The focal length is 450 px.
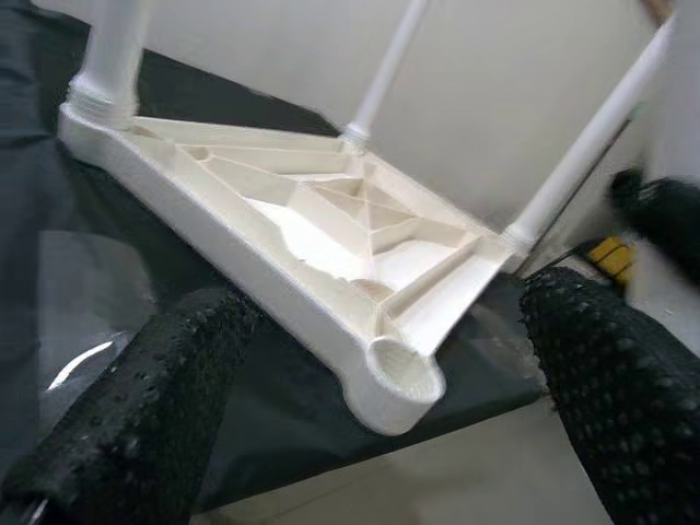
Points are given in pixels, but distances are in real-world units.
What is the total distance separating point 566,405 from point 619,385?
0.047 ft

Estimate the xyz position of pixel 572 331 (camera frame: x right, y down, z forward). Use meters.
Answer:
(0.040, 0.013, 0.079)

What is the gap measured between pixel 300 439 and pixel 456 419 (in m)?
0.148

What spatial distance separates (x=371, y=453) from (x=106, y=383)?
0.259m

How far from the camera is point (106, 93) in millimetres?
367

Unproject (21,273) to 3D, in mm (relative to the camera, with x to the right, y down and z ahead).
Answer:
(-182, 8, 244)

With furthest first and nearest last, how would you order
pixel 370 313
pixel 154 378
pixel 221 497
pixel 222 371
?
pixel 370 313
pixel 221 497
pixel 222 371
pixel 154 378

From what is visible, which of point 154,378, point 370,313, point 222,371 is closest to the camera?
point 154,378

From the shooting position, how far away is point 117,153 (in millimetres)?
371

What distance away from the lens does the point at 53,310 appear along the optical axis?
23.5 centimetres

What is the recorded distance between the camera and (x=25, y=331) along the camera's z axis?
0.711ft

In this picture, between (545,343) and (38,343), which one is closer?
(545,343)

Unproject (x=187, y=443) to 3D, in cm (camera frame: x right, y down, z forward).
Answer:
(-2.6, 2.8, 6.8)

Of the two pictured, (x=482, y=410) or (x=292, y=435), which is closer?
(x=292, y=435)

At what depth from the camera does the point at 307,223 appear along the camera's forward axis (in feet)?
1.572

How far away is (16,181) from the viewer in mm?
307

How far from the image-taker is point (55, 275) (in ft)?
0.841

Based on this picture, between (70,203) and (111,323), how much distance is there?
12.1 centimetres

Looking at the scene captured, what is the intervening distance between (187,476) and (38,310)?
0.703 ft

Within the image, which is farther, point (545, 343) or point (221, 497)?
point (221, 497)

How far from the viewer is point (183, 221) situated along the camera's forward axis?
35.0 centimetres

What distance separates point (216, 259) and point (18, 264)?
0.403 feet

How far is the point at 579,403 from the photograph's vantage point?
3.02 inches
